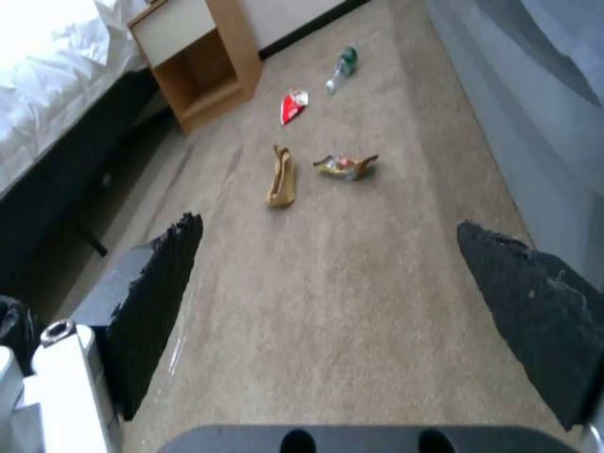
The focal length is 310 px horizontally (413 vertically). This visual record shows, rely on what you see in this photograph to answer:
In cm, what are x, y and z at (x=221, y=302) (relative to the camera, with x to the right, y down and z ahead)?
(-19.5, 13.7, 73.2)

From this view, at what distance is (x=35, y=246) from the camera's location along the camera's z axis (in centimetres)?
94.2

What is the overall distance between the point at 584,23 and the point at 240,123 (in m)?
1.238

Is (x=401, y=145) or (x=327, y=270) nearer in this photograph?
(x=327, y=270)

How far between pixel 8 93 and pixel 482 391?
1.338m

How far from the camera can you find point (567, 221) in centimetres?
32.4

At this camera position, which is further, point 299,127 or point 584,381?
point 299,127

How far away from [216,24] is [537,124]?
1.298 meters

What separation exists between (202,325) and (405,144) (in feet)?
1.960

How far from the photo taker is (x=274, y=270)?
71.6cm

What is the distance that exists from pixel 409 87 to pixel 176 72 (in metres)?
1.224

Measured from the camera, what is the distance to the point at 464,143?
2.229 ft

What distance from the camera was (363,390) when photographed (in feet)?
1.553

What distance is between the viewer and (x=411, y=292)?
0.531 metres

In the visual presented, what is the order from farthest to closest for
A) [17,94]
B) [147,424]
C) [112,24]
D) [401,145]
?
[112,24] > [17,94] > [401,145] > [147,424]

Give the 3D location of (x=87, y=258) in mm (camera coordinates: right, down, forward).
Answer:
(-860, 96, 1208)

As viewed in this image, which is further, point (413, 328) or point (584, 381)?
point (413, 328)

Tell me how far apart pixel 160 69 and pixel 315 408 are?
4.798 ft

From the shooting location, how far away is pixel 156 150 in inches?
65.53

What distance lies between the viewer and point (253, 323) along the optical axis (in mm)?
650

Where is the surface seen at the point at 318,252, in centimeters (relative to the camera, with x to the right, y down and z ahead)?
(3.5, 4.4, 68.5)

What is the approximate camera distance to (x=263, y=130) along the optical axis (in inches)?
47.04

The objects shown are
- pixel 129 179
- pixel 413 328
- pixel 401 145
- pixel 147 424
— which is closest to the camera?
pixel 413 328
